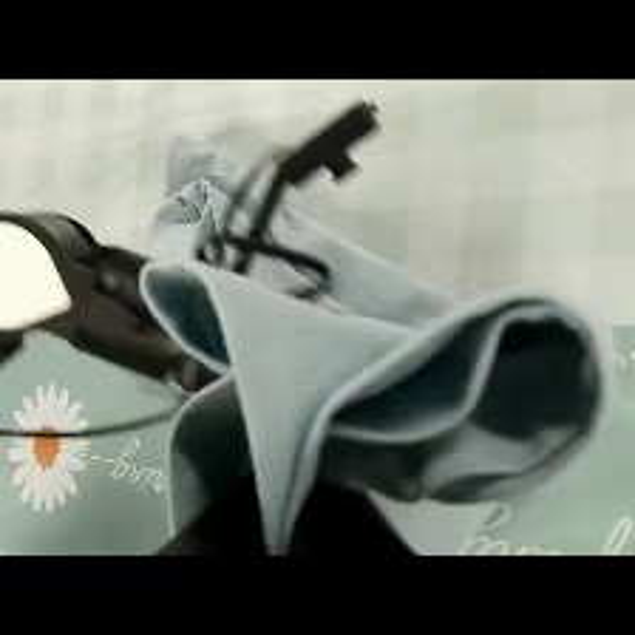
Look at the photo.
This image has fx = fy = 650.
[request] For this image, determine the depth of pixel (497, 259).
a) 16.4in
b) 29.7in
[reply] a
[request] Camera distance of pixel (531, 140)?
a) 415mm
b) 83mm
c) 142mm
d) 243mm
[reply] a
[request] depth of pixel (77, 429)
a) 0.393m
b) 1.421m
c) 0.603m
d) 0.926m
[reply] c
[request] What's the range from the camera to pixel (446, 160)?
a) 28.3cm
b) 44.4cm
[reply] b
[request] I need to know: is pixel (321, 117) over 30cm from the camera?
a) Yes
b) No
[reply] a
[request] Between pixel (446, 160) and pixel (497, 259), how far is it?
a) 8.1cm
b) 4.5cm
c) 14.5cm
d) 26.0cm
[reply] a
